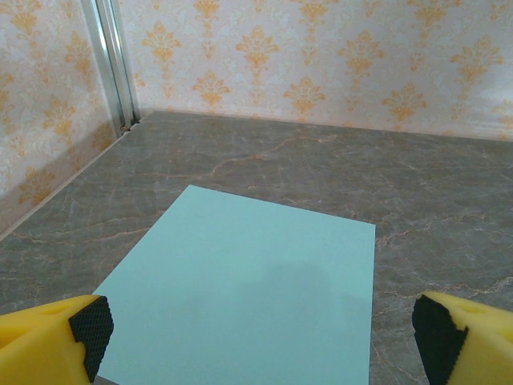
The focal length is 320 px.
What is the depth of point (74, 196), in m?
0.322
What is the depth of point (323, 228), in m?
0.284
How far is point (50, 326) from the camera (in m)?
0.075
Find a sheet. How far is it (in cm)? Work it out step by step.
Location: (248, 289)
Endpoints: (100, 285), (372, 285)
Size in the image = 372 - 100 = 272 px
Actual size: about 20.1 cm
Depth = focal length * actual size / size in the image = 320 * 20.1 / 272 = 23.6 cm
